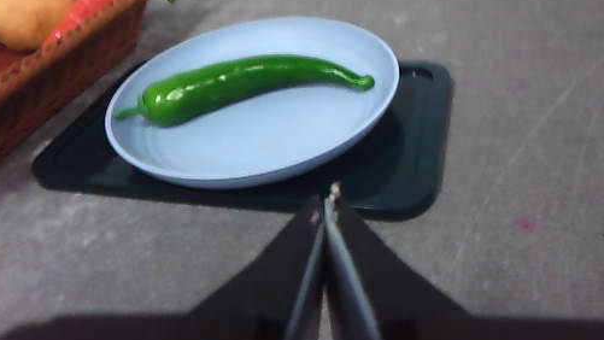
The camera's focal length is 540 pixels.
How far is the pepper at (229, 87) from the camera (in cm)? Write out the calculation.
Real span ~ 14.3 cm
Opposite edges: (137, 104), (342, 67)
Apparent span = sqrt((342 - 137)**2 + (104 - 67)**2) = 208 px
Depth = focal length * real span / apparent span = 540 * 14.3 / 208 = 37.1 cm
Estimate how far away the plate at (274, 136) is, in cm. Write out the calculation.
Real span ~ 19.0 cm
Opposite edges: (109, 139), (398, 67)
Apparent span = sqrt((398 - 109)**2 + (139 - 67)**2) = 298 px
Depth = focal length * real span / apparent span = 540 * 19.0 / 298 = 34.4 cm
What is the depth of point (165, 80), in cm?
37.8
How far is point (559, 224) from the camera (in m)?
0.274
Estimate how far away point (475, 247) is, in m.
0.268
